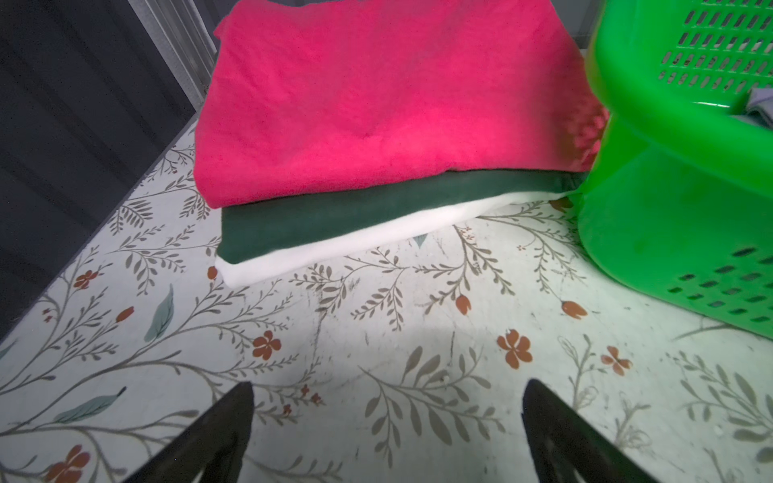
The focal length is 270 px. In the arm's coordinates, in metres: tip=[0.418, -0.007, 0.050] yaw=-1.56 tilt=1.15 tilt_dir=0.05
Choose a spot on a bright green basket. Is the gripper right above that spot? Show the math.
Bright green basket: pixel (677, 188)
Where the gripper would land: (390, 415)
Gap right in the image ≈ 0.111 m
Gap up in the image ≈ 0.055 m
Image right, in the arm's axes = (cos(yaw), sin(yaw)) = (cos(-1.56), sin(-1.56)) = (0.011, -1.000)
Image up, in the arm's axes = (-sin(yaw), cos(yaw)) = (1.000, 0.011)
Move = gap right · image right + gap up · image up = 0.111 · (0.011, -1.000) + 0.055 · (1.000, 0.011) = (0.056, -0.110) m
New position = tip + move = (0.418, -0.007) + (0.056, -0.110) = (0.474, -0.117) m
Distance to move = √(0.056² + (-0.110)²) = 0.123 m
Lined up (within 0.02 m)? 0.123 ≥ 0.02, so no
